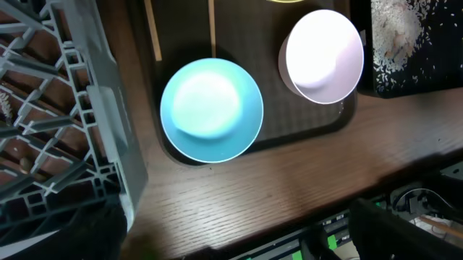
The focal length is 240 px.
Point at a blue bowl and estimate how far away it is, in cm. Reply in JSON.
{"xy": [211, 101], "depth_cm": 31.0}
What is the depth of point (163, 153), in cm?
30.6
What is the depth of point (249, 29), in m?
0.32
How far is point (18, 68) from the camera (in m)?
0.24
